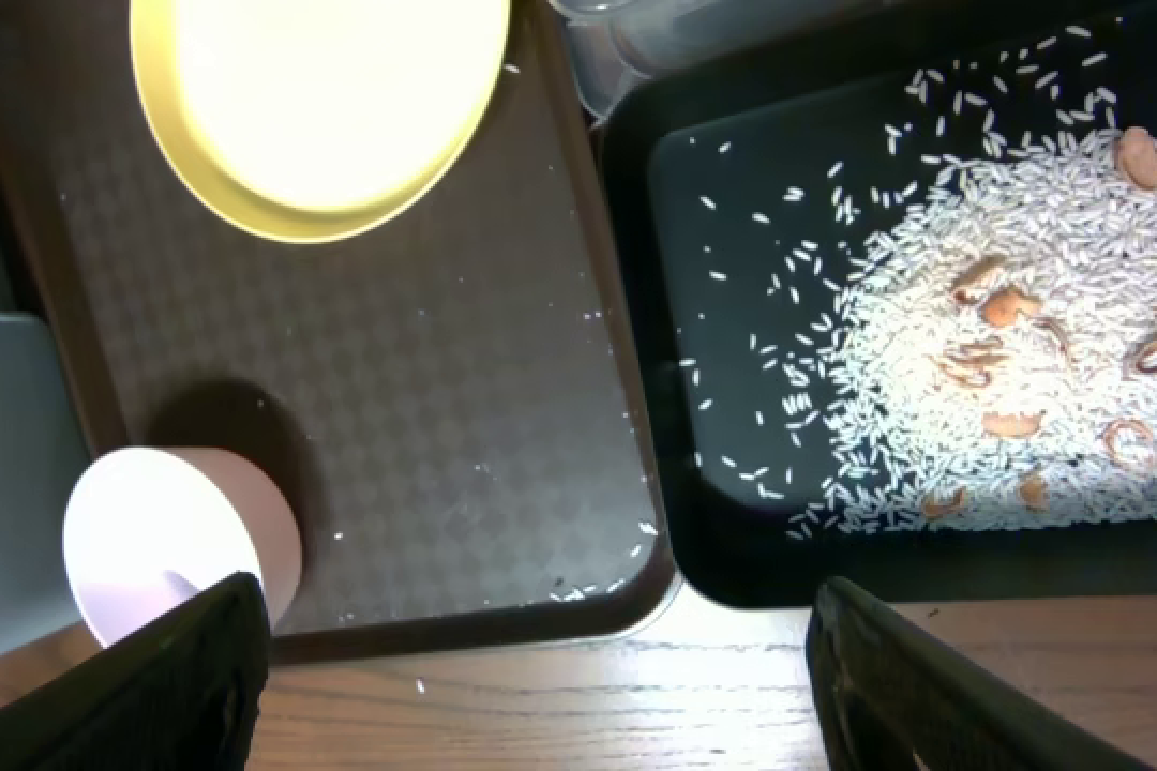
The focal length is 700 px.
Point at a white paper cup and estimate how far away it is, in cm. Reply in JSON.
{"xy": [181, 515], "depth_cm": 36.0}
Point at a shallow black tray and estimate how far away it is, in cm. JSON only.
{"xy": [800, 99], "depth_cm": 25.0}
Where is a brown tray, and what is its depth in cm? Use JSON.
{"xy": [399, 360], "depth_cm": 31.8}
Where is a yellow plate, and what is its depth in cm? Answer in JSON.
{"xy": [313, 97], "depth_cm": 31.0}
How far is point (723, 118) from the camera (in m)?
0.259
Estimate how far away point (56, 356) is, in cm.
38.9
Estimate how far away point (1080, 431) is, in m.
0.236
